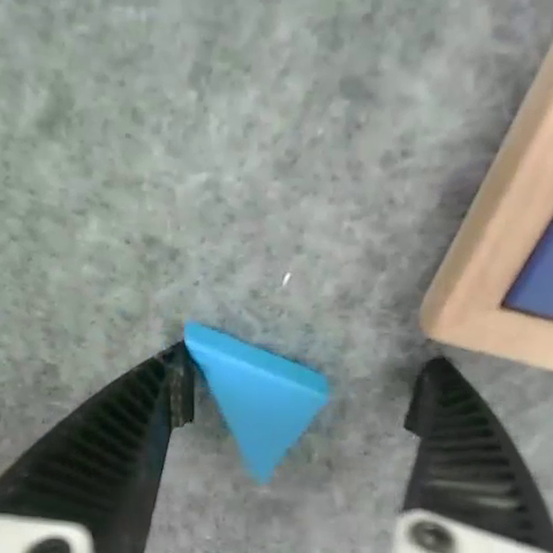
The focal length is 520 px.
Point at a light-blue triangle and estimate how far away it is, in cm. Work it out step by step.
Pixel: (256, 393)
Edge pixels: (218, 407), (301, 365)
Span in pixels = √((301 − 218)² + (407 − 365)²) = 93 px
Physical span ≈ 2.1 cm
Distance from the camera = focal length × physical span / span in pixels = 520 × 2.1 / 93 = 11.7 cm
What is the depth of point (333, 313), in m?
0.112
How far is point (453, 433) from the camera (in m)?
0.092
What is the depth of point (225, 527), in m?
0.146
